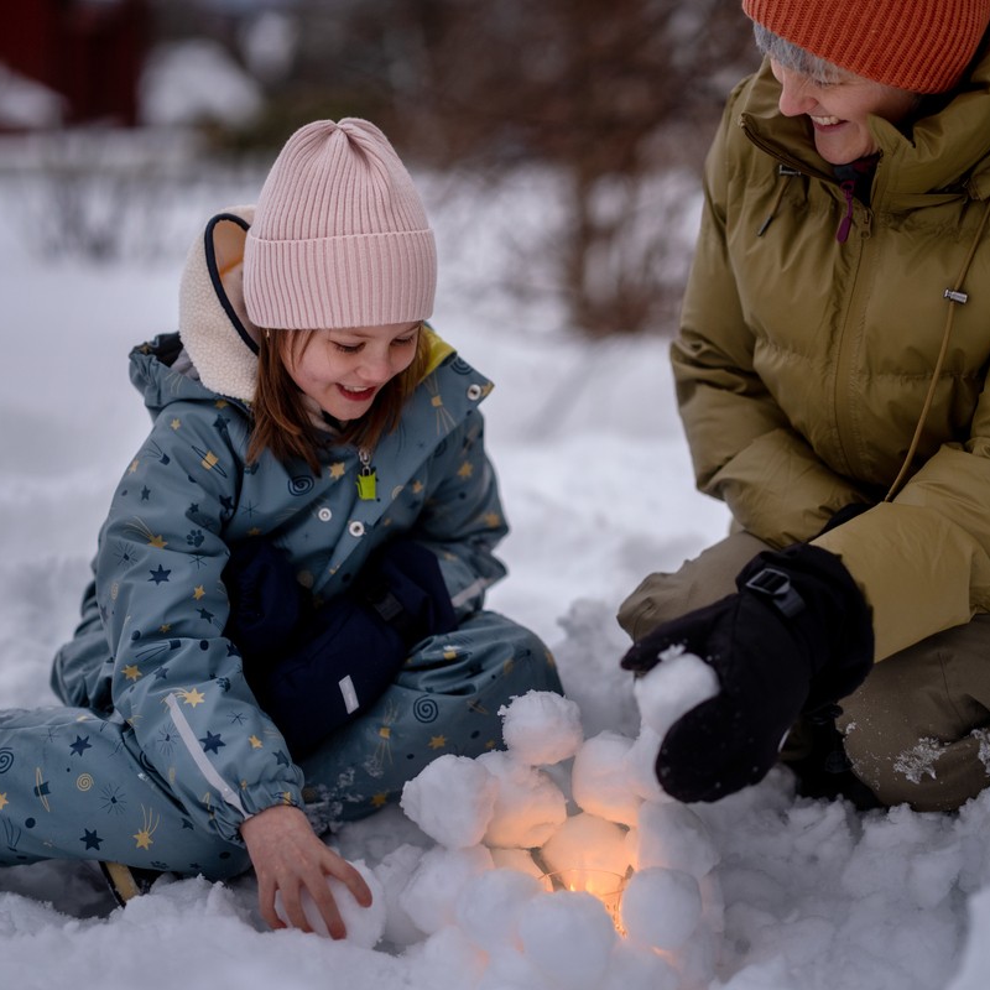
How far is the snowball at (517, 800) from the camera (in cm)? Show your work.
Endpoints: (504, 752), (504, 848)
Real span ≈ 12.9 cm
Span in the image = 848 - 752 = 96 px
Focal length ≈ 1280 px
Distance = focal length · real span / span in the image = 1280 · 12.9 / 96 = 172.0 cm
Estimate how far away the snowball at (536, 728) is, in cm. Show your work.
Endpoints: (502, 728), (582, 728)
Real span ≈ 10.7 cm
Span in the image = 582 - 502 = 80 px
Distance = focal length · real span / span in the image = 1280 · 10.7 / 80 = 171.2 cm
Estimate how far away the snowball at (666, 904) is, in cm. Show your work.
Endpoints: (662, 867), (662, 951)
Real span ≈ 9.7 cm
Span in the image = 951 - 867 = 84 px
Distance = focal length · real span / span in the image = 1280 · 9.7 / 84 = 147.8 cm
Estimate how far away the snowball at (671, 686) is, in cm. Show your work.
Endpoints: (641, 728), (714, 671)
Real span ≈ 10.2 cm
Span in the image = √((714 - 641)² + (728 - 671)²) = 93 px
Distance = focal length · real span / span in the image = 1280 · 10.2 / 93 = 140.4 cm
